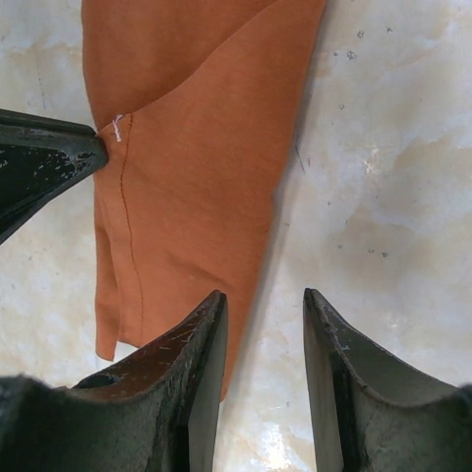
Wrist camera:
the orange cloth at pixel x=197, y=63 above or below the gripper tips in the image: above
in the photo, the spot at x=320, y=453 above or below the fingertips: below
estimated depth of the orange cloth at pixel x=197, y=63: 0.178 m
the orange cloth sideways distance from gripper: 0.029 m left
